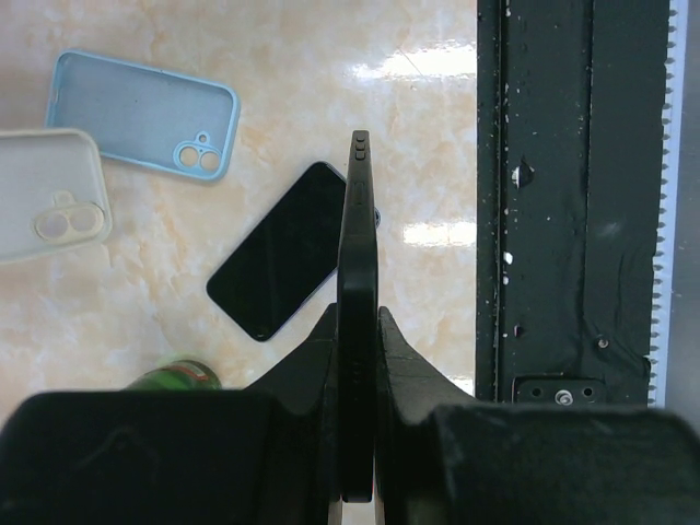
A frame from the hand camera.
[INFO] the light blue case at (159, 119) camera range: 0.34 m.
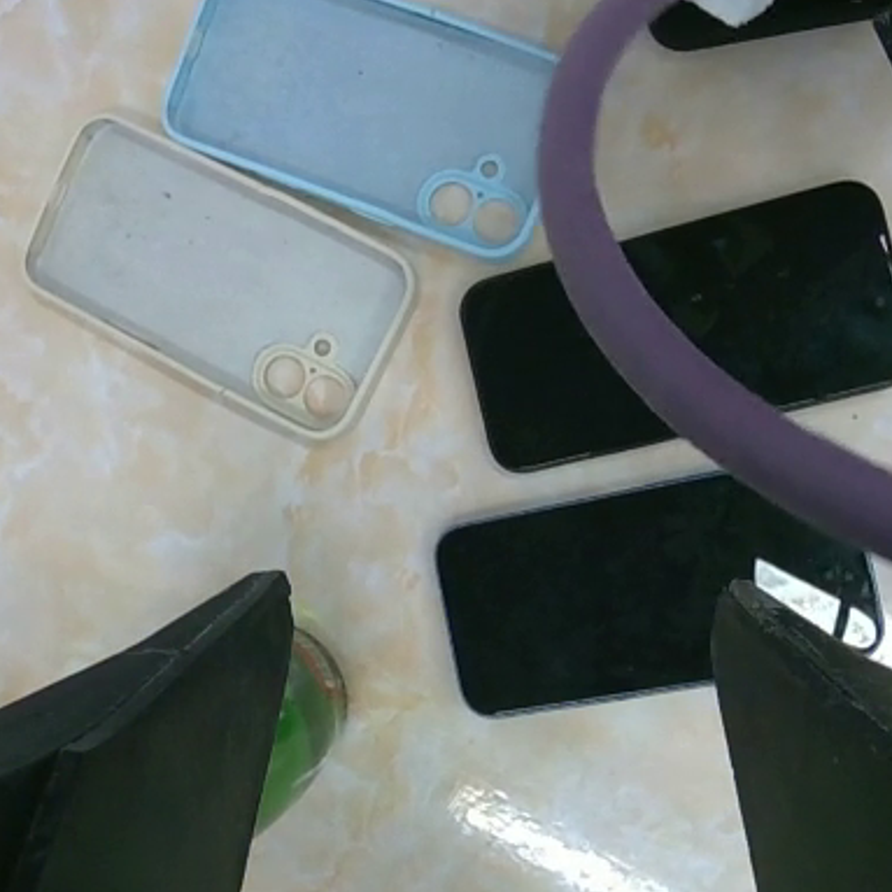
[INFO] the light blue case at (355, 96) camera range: 0.34 m.
